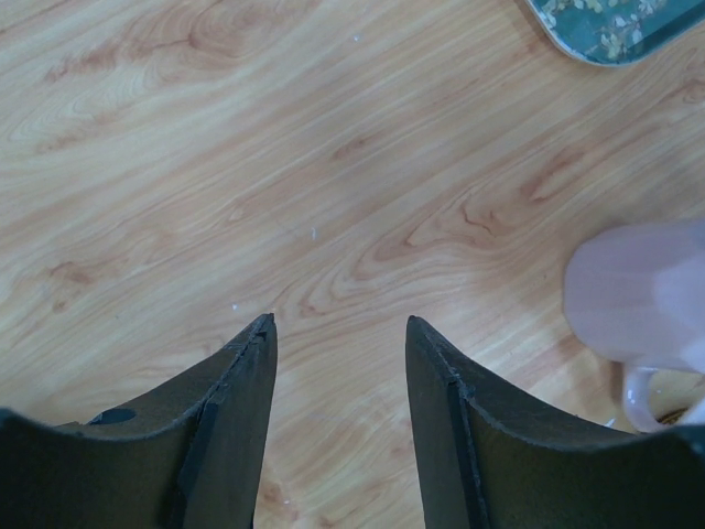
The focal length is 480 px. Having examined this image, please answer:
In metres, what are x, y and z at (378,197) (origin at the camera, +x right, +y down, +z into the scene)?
(0.016, -0.041, 0.293)

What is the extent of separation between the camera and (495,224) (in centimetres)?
29.8

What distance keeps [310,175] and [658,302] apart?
196 millimetres

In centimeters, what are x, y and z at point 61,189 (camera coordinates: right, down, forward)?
(-17.3, -4.5, 27.8)

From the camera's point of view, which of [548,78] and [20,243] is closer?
[20,243]

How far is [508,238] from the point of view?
298mm

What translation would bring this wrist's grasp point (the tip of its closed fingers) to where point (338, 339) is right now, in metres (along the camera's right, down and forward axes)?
(-0.004, 0.026, 0.137)

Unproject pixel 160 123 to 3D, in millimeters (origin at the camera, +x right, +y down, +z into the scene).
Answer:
(-116, -85, 285)

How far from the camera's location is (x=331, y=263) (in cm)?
28.8

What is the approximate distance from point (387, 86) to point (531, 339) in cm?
18.1

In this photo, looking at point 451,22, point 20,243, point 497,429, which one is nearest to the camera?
point 497,429

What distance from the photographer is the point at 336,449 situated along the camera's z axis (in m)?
0.283

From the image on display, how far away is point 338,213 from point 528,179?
0.399 feet

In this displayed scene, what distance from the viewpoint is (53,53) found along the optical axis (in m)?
0.281

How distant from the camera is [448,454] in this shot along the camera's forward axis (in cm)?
9.0

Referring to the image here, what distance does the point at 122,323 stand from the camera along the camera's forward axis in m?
0.276

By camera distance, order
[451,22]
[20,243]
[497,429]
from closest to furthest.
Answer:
[497,429] < [20,243] < [451,22]

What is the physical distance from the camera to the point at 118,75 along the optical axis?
284 millimetres

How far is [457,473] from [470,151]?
248mm

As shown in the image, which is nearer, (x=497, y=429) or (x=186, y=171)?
(x=497, y=429)

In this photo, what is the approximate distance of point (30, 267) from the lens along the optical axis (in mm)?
274

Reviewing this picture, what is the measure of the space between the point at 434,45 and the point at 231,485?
0.947ft

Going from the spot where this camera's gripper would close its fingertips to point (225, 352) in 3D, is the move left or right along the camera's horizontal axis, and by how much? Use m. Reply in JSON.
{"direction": "left", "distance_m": 0.025}

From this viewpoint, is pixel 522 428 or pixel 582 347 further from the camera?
pixel 582 347

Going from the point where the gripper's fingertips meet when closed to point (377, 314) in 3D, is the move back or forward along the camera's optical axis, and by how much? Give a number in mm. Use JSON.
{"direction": "forward", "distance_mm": 140}

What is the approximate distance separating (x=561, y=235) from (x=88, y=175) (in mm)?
291

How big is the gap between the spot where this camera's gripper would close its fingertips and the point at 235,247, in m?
0.153
